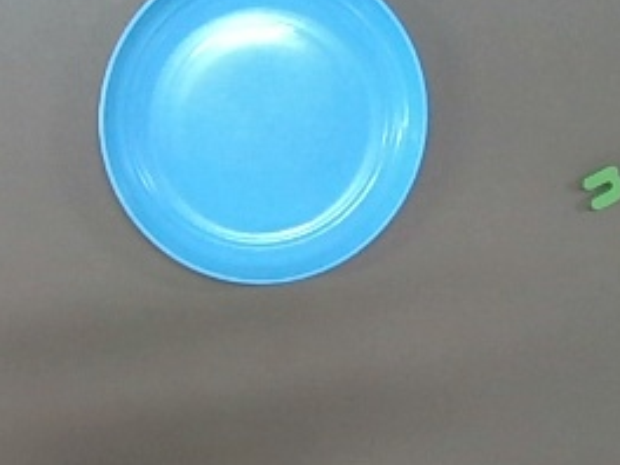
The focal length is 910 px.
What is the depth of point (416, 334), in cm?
60.3
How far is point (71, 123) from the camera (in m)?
0.57
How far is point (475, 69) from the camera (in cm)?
56.6
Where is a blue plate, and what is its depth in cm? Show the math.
Pixel: (266, 106)
Edge pixels: (117, 44), (407, 189)
Size in the image = √((407 - 117)² + (189 - 44)²) = 324 px
Real size ≈ 19.6 cm
Depth = focal length · real size / size in the image = 910 · 19.6 / 324 = 55.0 cm
